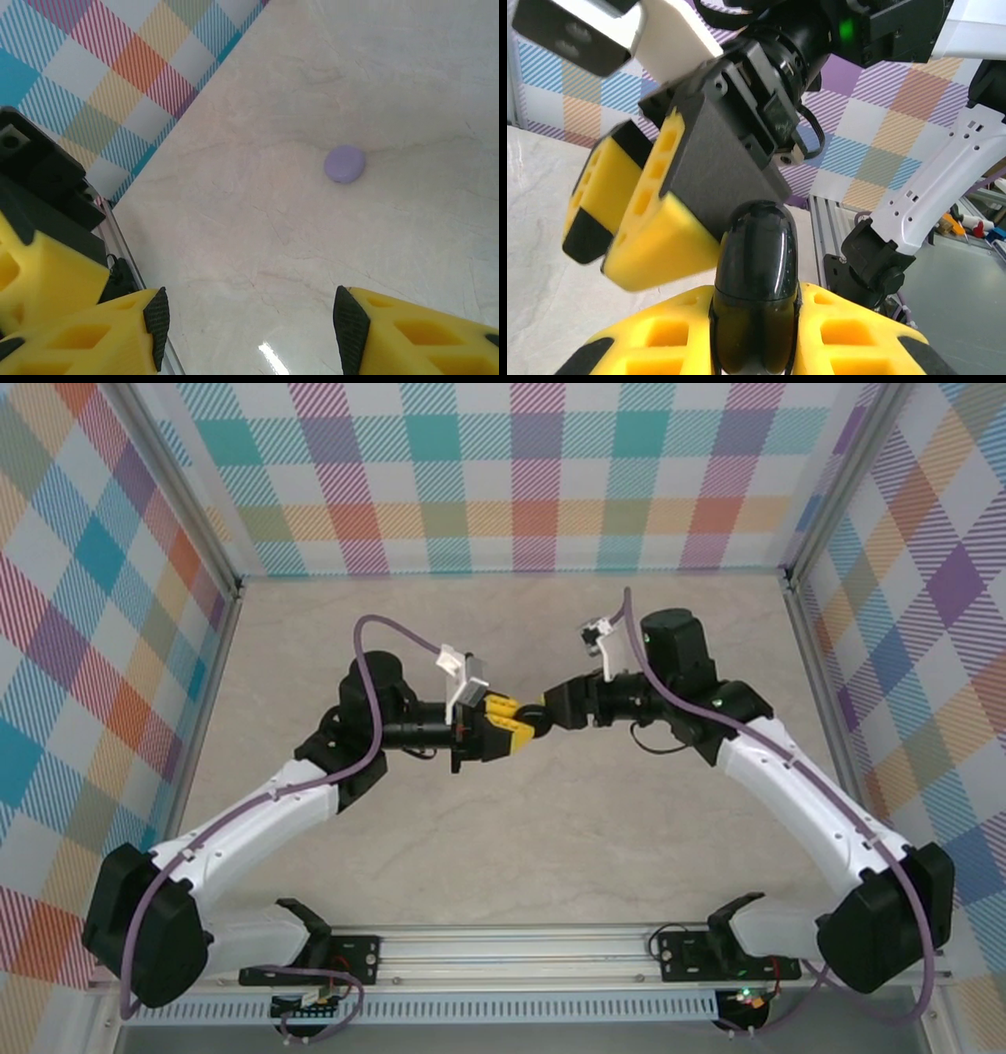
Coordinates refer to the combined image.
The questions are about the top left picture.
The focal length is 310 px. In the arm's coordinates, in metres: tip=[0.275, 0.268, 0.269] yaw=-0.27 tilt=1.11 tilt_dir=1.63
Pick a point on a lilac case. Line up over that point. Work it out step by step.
Lilac case: at (345, 164)
Spot straight below the gripper: (407, 352)
Error right in the picture ≈ -0.014 m
Error up in the picture ≈ 0.203 m
Picture right, in the arm's axes = (cos(yaw), sin(yaw)) = (cos(-0.27), sin(-0.27)) = (0.964, -0.267)
Picture up, in the arm's axes = (-sin(yaw), cos(yaw)) = (0.267, 0.964)
Move = error right × picture right + error up × picture up = -0.014 × (0.964, -0.267) + 0.203 × (0.267, 0.964) = (0.041, 0.199) m
Goal = tip + move = (0.275, 0.268) + (0.041, 0.199) = (0.316, 0.467) m
Length of the move = √(0.041² + 0.199²) = 0.203 m
Lined up before the move (within 0.02 m)? 0.203 ≥ 0.02, so no
